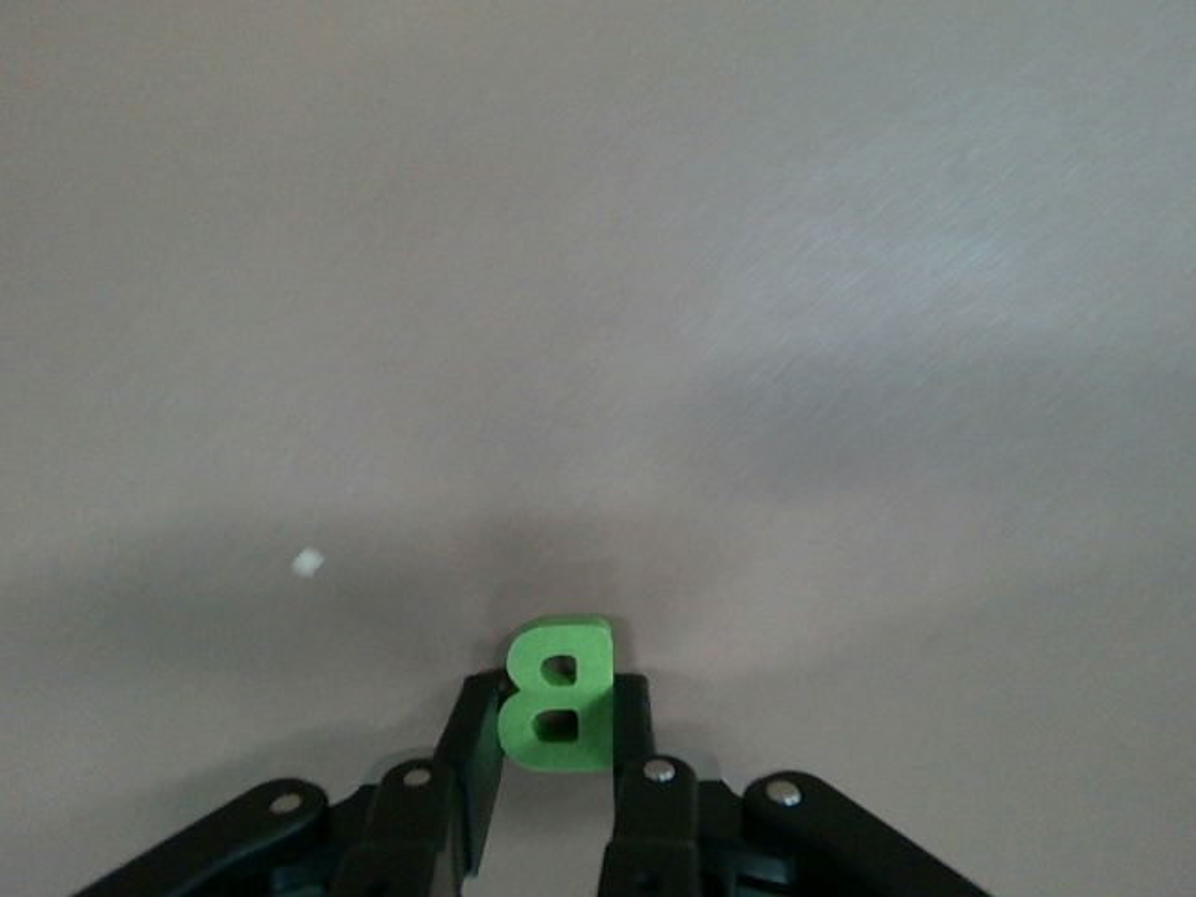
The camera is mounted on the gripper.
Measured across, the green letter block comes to 2 cm.
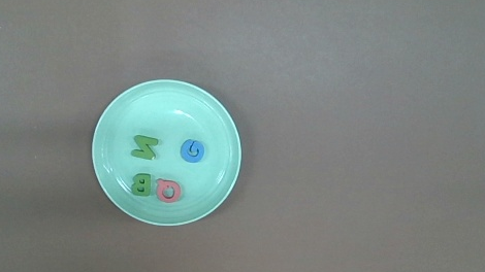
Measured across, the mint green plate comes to 20 cm.
